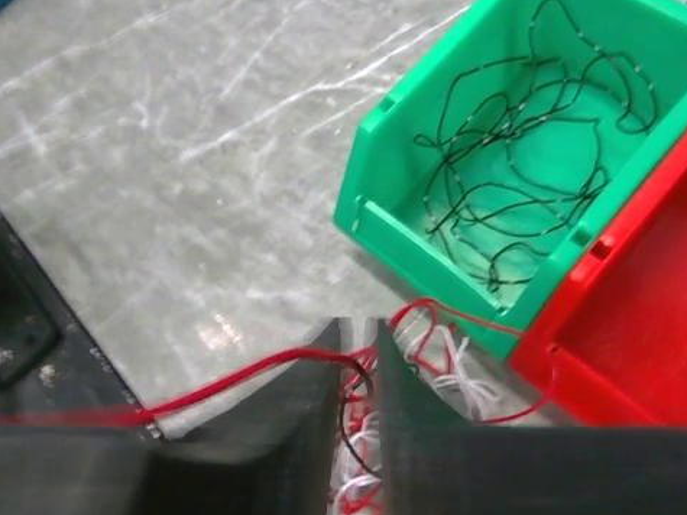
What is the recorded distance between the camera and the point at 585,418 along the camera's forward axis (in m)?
0.25

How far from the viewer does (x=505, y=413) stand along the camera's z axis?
0.957ft

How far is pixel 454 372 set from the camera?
1.002 feet

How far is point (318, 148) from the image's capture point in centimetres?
37.2

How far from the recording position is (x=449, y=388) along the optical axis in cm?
30.3

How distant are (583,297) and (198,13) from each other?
0.35 meters

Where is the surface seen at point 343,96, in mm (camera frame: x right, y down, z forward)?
(0, -107, 380)

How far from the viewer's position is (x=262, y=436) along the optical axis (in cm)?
7.5

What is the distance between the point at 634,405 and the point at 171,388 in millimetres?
253

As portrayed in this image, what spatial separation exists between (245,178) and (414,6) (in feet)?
0.54

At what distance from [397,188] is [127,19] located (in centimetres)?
27.9

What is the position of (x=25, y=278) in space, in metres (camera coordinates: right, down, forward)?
(-0.215, 0.014, 0.395)

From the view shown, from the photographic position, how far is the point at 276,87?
39.6 centimetres

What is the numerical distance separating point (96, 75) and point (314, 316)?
0.869ft

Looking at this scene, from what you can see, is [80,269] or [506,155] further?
[80,269]

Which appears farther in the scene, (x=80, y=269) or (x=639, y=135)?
(x=80, y=269)

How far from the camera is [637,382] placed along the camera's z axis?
0.910 ft

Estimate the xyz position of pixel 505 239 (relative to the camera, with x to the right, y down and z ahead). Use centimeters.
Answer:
(9.1, -1.0, 31.6)

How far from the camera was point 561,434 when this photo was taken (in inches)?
1.31

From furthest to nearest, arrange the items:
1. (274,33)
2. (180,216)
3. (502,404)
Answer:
(274,33)
(180,216)
(502,404)

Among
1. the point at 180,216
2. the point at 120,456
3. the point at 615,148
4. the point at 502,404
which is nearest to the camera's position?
the point at 120,456

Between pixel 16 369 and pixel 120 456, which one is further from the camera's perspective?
pixel 16 369

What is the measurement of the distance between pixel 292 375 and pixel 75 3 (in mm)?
483
